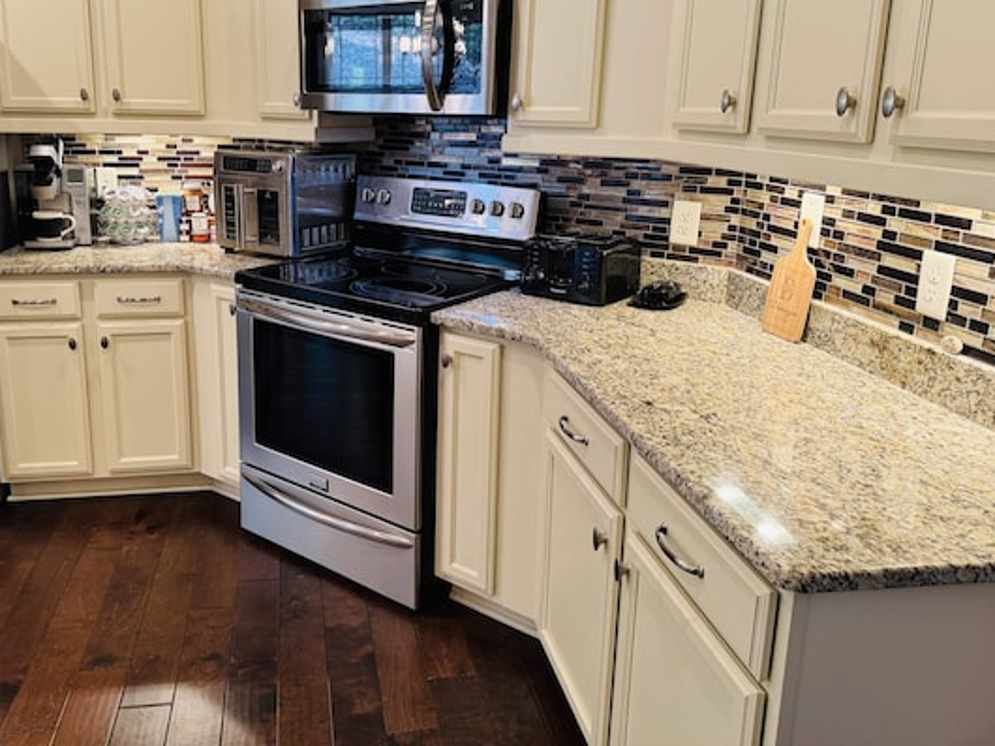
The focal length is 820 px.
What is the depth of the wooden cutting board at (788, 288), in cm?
194.9
